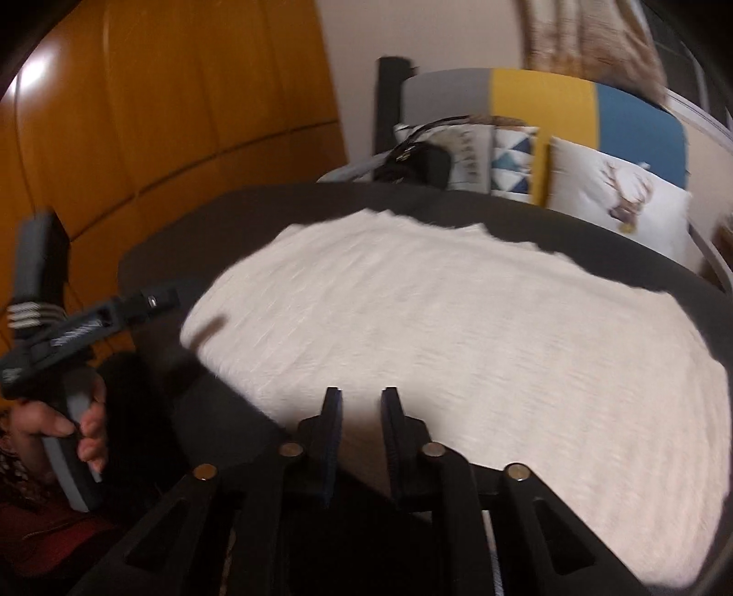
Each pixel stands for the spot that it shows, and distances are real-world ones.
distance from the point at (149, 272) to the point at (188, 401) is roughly 45.6cm
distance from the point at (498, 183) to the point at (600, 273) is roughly 58.6cm
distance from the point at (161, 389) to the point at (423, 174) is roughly 80.9cm
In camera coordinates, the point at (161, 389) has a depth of 22.4cm.
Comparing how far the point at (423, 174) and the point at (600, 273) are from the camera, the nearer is the point at (600, 273).
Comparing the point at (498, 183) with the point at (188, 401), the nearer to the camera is the point at (188, 401).
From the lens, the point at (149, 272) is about 48.9cm away.
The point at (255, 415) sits 19.1cm from the camera.
